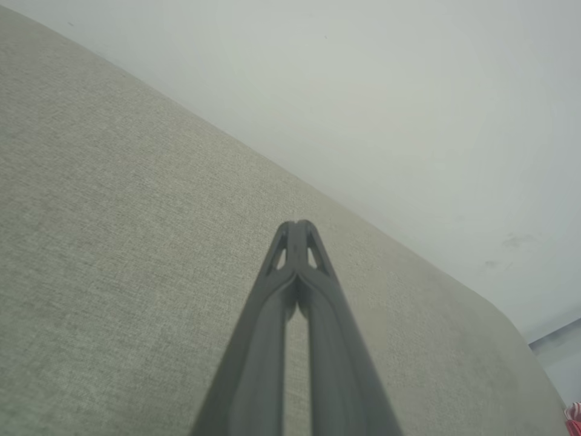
As for the surface at (182, 251) and the surface at (434, 75), the farther away is the surface at (434, 75).
The camera's distance to the surface at (421, 280) comes out to 42.2 centimeters.
The actual distance between the surface at (182, 251) and the surface at (381, 180) is close to 53.9 centimeters.
